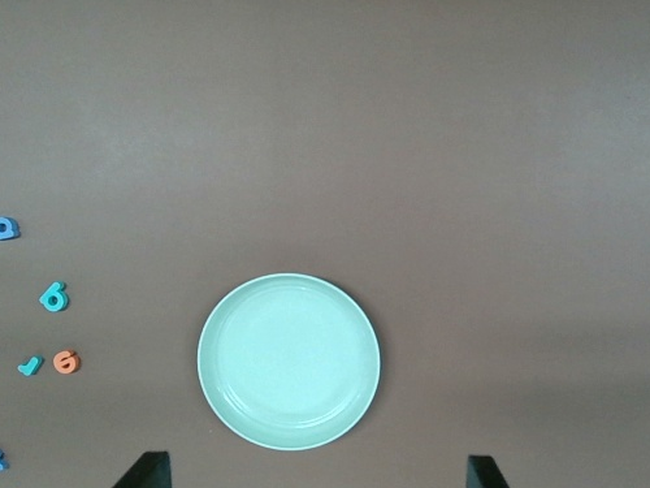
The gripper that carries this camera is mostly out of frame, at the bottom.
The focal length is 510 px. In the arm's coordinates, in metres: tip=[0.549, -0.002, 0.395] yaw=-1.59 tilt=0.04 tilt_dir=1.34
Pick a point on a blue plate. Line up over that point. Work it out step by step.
Blue plate: at (289, 349)
Where the gripper would land: (357, 298)
Error right in the image ≈ -0.077 m
Error up in the image ≈ -0.056 m
Image right, in the arm's axes = (cos(yaw), sin(yaw)) = (cos(-1.59), sin(-1.59)) = (-0.019, -1.000)
Image up, in the arm's axes = (-sin(yaw), cos(yaw)) = (1.000, -0.019)
Move = error right * image right + error up * image up = -0.077 * (-0.019, -1.000) + (-0.056) * (1.000, -0.019) = (-0.055, 0.078) m
Goal = tip + move = (0.549, -0.002) + (-0.055, 0.078) = (0.494, 0.076) m
Distance to move = sqrt((-0.055)^2 + 0.078^2) = 0.095 m
Lined up to begin with (within 0.02 m)? 0.095 >= 0.02, so no
